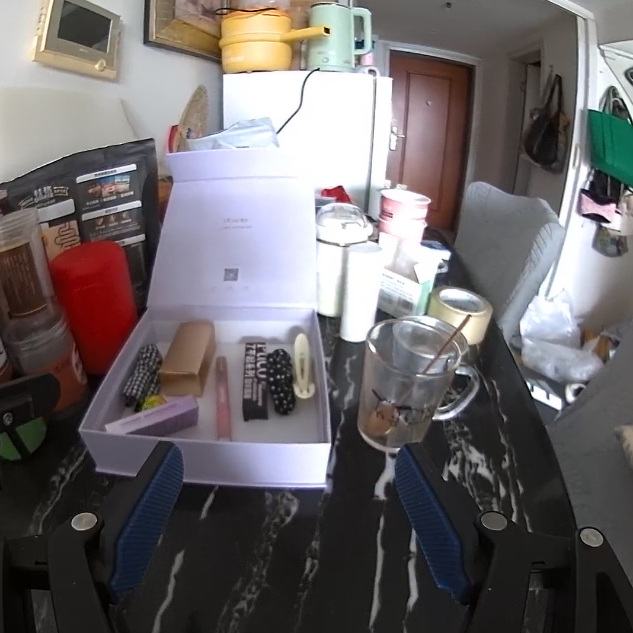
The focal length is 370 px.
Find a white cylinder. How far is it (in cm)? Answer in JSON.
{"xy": [364, 258], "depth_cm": 43.4}
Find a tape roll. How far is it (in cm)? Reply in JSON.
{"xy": [446, 306], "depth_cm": 49.7}
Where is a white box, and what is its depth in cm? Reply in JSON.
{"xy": [236, 258], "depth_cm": 47.3}
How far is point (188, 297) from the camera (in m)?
0.457
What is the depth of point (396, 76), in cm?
283.6
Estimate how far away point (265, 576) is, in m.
0.239
